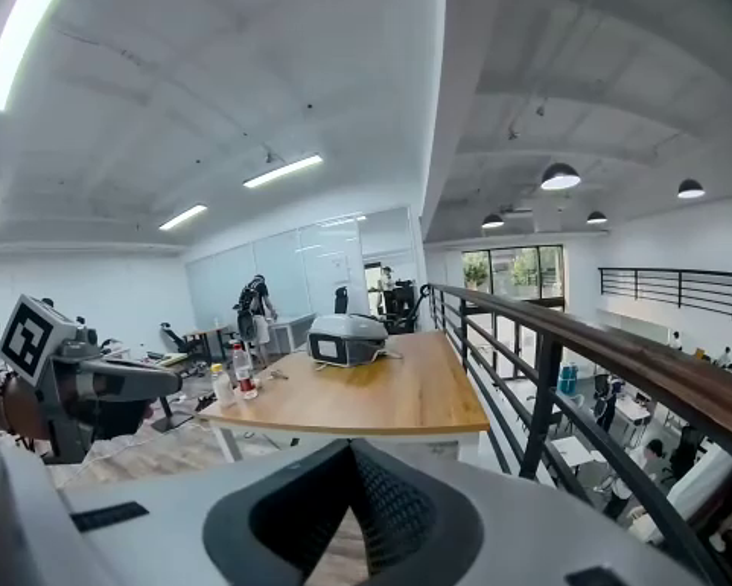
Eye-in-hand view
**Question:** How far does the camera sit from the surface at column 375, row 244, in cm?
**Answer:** The camera is separated from the surface at column 375, row 244 by 497.9 cm.

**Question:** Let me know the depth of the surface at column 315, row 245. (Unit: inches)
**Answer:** The surface at column 315, row 245 is at a depth of 164.8 in.

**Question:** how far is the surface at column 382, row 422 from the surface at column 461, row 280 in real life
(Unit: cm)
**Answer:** Taking depth into account, the surface at column 461, row 280 and the surface at column 382, row 422 are 646.4 cm apart.

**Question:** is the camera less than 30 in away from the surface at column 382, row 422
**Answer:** yes

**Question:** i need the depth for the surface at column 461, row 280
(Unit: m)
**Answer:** The surface at column 461, row 280 lies at roughly 6.403 m from the camera.

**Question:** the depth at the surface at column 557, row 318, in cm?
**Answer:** The depth of the surface at column 557, row 318 is 53.0 cm.

